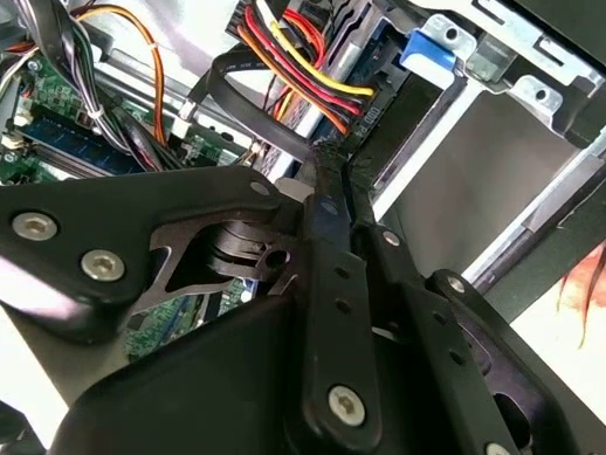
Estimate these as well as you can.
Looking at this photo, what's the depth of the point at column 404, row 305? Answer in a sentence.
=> The camera is 9.6 centimetres from the point at column 404, row 305.
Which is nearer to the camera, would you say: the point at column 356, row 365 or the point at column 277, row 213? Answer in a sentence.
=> The point at column 356, row 365 is nearer the lens.
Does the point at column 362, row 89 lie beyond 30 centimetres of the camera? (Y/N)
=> N.
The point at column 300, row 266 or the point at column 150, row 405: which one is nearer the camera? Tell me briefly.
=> Going with the point at column 150, row 405.
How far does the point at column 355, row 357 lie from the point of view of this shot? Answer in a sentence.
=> It's roughly 7.3 centimetres from the lens.
